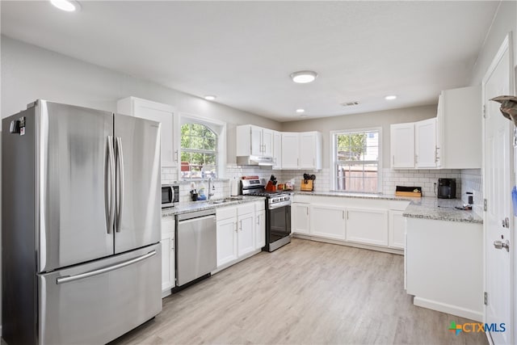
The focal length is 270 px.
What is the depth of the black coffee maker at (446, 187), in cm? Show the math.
Edges: (446, 177), (446, 199)
Real size ~ 32.0 cm
Apparent size = 199 - 177 = 22 px
Distance from the camera = focal length * real size / apparent size = 270 * 32.0 / 22 = 392.7 cm
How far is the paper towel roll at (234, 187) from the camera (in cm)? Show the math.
Edges: (234, 177), (234, 195)
Real size ~ 31.5 cm
Apparent size = 195 - 177 = 18 px
Distance from the camera = focal length * real size / apparent size = 270 * 31.5 / 18 = 472.5 cm
